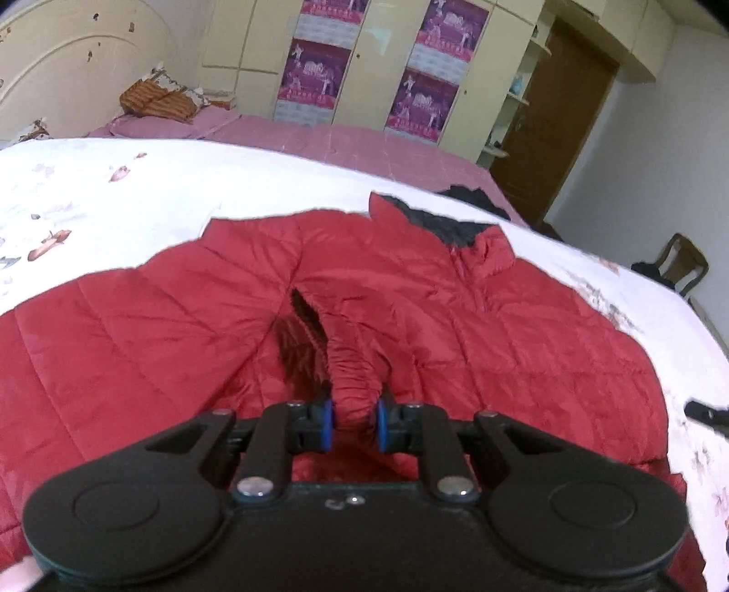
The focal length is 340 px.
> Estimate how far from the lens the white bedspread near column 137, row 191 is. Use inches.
11.4 in.
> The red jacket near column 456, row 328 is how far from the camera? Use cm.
23.9 cm.
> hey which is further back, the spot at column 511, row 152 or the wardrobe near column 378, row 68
The spot at column 511, row 152.
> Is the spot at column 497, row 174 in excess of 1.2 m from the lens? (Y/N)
Y.
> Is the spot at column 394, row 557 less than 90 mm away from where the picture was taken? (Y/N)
Y.
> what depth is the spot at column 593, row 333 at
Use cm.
31.2 cm.
